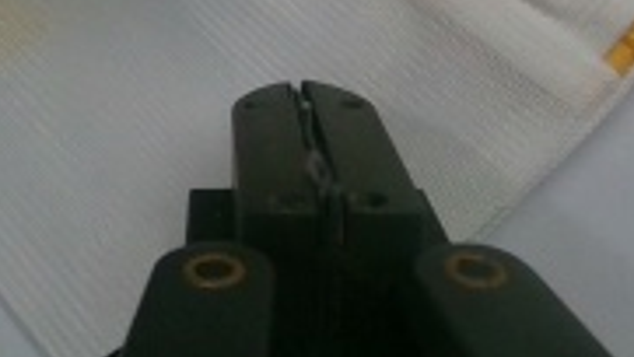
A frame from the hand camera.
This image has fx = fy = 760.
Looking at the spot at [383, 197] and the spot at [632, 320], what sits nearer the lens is the spot at [383, 197].
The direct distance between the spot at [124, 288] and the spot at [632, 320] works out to 2.7 inches.
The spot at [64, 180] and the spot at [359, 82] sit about 1.9 inches from each other.
